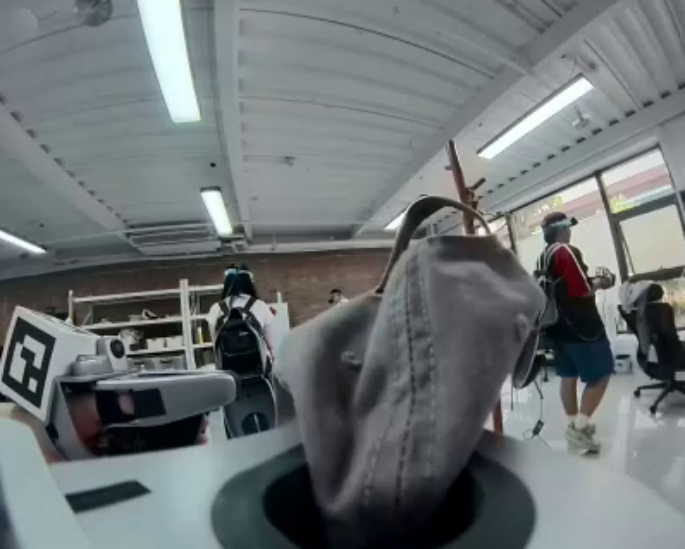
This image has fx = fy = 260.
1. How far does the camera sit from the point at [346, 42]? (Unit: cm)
~142.0cm
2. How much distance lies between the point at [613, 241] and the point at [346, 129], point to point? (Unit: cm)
~358.4cm
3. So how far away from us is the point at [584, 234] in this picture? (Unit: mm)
~2697mm
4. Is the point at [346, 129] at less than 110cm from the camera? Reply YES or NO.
NO
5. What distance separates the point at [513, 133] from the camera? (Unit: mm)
~1805mm
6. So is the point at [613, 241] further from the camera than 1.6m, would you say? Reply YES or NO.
YES
